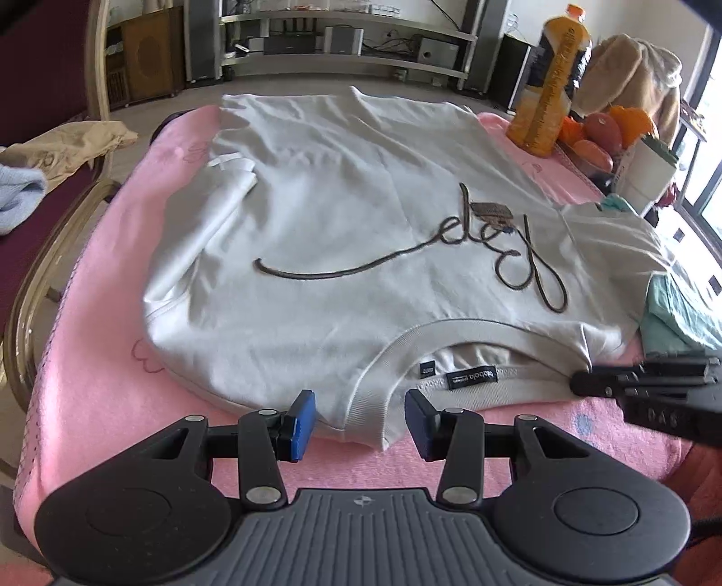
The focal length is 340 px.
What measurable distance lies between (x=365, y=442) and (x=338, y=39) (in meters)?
2.240

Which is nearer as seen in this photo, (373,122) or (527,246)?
(527,246)

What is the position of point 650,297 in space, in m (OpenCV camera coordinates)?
(0.279, -0.022, 0.239)

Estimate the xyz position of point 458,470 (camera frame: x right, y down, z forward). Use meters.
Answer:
(0.021, 0.034, 0.069)

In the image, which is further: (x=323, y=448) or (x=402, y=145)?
(x=402, y=145)

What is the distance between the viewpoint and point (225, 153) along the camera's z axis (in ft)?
1.046

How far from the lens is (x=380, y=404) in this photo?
0.525 ft

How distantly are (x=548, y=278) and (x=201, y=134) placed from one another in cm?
44.2

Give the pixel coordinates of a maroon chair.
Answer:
(47, 60)

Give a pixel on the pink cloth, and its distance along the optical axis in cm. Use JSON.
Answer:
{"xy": [90, 370], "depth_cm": 16.2}

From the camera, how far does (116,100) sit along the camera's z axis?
1349mm

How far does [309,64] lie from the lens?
173.0 cm

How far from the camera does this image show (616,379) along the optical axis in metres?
0.163

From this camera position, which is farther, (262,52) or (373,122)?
(262,52)

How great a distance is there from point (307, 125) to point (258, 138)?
8.1cm

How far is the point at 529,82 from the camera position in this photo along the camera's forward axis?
383 millimetres

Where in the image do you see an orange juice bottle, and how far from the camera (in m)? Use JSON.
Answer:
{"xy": [548, 77], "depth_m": 0.351}

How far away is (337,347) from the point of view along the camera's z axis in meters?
0.196

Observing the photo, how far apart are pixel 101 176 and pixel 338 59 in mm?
1959

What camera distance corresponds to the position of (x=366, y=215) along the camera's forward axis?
0.276 metres

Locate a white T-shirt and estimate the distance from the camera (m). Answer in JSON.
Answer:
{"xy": [343, 217], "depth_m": 0.271}
